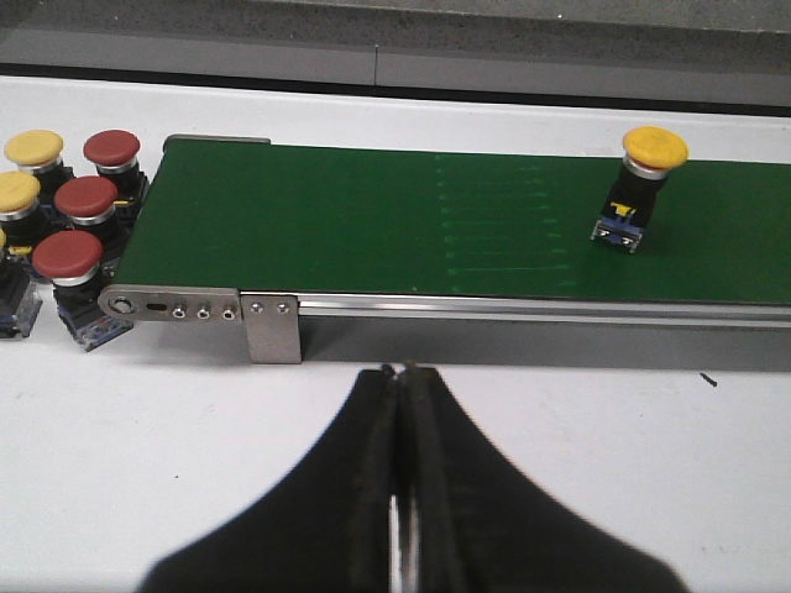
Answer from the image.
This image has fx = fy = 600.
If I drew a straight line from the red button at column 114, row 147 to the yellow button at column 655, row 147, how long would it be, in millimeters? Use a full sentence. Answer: The red button at column 114, row 147 and the yellow button at column 655, row 147 sit about 365 mm from each other.
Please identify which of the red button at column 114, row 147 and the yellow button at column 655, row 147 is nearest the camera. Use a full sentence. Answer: For the red button at column 114, row 147 versus the yellow button at column 655, row 147, closer to the camera is the yellow button.
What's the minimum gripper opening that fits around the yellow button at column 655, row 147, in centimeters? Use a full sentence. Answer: For the yellow button at column 655, row 147, the width is 3.6 cm.
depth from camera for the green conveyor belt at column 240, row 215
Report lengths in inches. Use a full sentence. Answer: The z-distance from the camera to the green conveyor belt at column 240, row 215 is 16.0 in.
